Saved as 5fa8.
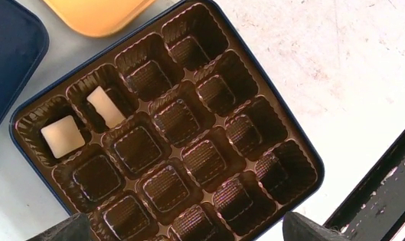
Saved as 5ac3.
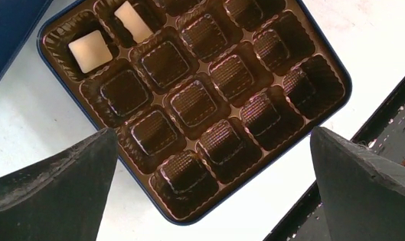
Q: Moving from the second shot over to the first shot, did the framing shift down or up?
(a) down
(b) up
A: b
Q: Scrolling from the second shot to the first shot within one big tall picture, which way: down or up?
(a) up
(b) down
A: a
